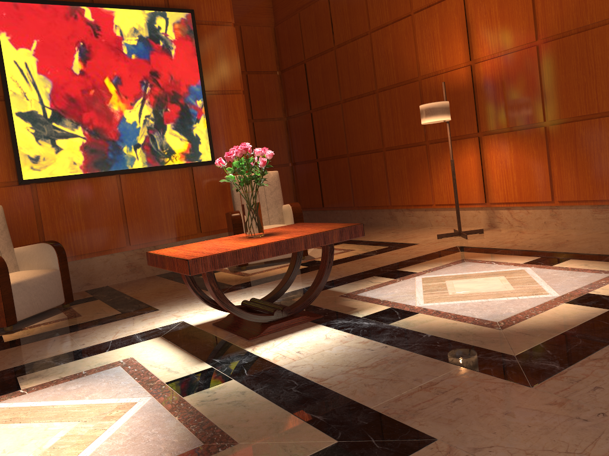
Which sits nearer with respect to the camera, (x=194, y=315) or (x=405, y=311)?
(x=405, y=311)

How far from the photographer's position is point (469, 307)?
120 inches

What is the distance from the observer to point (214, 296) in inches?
115

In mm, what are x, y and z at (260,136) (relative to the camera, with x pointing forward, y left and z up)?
(8899, 738, 1186)

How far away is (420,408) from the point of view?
190 cm

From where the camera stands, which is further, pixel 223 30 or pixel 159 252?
pixel 223 30

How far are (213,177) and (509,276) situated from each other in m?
3.56

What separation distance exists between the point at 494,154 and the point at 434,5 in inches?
75.0

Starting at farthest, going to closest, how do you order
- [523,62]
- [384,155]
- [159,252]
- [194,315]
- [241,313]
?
1. [384,155]
2. [523,62]
3. [194,315]
4. [159,252]
5. [241,313]

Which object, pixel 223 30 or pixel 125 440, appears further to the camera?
pixel 223 30

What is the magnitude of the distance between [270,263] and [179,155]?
1.57m

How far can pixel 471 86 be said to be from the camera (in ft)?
19.3

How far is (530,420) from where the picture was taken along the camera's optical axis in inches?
67.9

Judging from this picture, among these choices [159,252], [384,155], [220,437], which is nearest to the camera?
[220,437]

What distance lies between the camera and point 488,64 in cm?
568

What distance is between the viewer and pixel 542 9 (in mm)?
5091

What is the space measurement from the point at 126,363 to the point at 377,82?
17.6 ft

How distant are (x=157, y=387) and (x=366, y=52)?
5.86 meters

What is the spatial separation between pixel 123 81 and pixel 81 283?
2.12 meters

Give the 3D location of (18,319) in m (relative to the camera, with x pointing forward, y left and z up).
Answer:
(4.02, 2.18, -0.86)

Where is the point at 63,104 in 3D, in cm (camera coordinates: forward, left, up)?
(515, 235, 100)

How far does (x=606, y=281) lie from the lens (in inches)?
127

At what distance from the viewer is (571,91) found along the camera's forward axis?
16.3 feet
